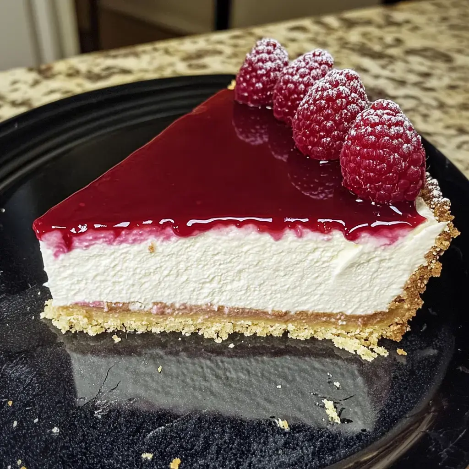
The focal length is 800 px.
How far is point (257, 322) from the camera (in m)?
0.224
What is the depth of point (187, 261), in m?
0.212
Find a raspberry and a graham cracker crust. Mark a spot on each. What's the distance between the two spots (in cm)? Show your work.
Raspberry: pixel (384, 155), depth ≈ 19.4 cm
Graham cracker crust: pixel (274, 322), depth ≈ 22.4 cm
Difference across the image ≈ 5.0 cm
Depth difference = 22.4 - 19.4 = 3.0 cm
Straight-line distance = sqrt(difference across the image^2 + depth difference^2) = sqrt(5.0^2 + 3.0^2) = 5.8 cm
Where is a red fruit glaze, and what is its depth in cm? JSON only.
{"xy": [216, 188], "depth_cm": 21.0}
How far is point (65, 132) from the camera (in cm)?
25.9
